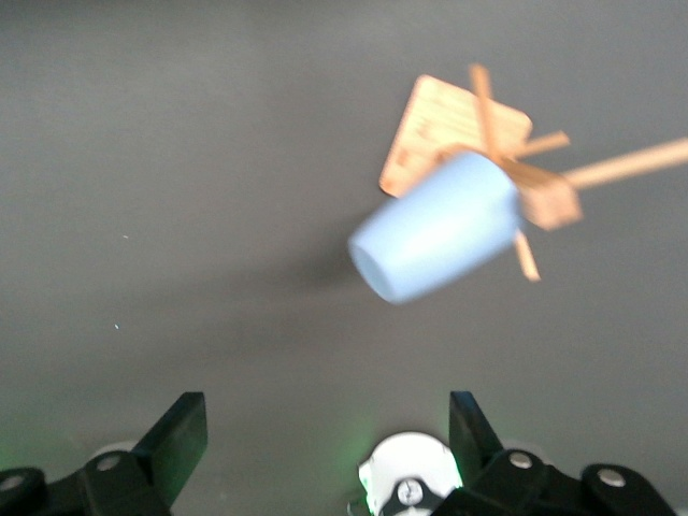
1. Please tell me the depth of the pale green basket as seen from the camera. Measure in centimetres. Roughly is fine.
no pale green basket in view
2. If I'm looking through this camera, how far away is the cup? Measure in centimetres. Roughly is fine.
29 cm
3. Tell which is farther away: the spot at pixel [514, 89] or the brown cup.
brown cup not visible
